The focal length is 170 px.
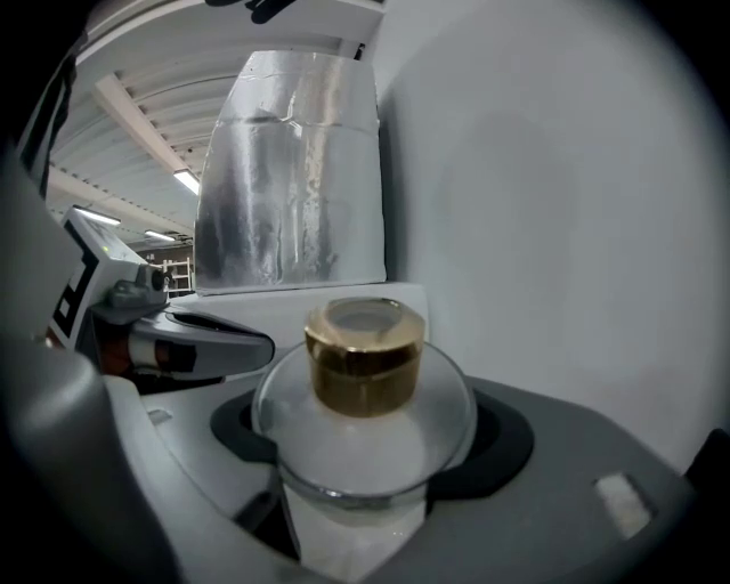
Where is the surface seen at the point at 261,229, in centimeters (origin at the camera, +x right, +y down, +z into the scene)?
(-17.1, -9.5, 24.7)

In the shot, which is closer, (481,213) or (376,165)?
(481,213)

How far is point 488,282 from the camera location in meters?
0.199

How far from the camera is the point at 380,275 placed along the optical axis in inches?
13.08

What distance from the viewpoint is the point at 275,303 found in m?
0.218

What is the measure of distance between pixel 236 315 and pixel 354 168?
1.070 ft

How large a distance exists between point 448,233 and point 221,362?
314 mm

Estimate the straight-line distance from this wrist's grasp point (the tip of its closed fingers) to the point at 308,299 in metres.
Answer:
0.154

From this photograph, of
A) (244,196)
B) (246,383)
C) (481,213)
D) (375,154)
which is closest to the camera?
(246,383)

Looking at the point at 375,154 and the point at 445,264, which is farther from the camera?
the point at 375,154

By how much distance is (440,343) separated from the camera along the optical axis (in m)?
0.281

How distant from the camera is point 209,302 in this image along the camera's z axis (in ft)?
0.616

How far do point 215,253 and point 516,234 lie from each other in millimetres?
424

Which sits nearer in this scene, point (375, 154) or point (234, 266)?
point (234, 266)

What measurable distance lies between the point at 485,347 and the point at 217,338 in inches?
11.40

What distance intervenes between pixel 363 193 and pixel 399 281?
20.2cm

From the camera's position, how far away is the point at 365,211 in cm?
31.3

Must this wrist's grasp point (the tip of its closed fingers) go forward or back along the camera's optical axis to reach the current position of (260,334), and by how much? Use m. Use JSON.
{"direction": "forward", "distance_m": 0.020}

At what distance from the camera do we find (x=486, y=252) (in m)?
0.200

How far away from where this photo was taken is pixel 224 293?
22.9 cm

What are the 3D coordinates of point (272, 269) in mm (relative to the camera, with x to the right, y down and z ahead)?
(-154, -30, 258)

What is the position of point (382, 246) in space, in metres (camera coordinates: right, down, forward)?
(0.031, -0.081, 0.332)

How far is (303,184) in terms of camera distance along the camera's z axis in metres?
0.266

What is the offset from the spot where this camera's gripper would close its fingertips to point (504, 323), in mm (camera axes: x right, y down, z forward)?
(179, -9, 72)

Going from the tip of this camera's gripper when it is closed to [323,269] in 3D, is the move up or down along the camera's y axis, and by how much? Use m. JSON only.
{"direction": "up", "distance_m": 0.085}

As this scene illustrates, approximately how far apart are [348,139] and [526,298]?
1.336ft

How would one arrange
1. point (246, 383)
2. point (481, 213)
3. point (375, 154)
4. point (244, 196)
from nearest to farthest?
point (246, 383), point (481, 213), point (244, 196), point (375, 154)
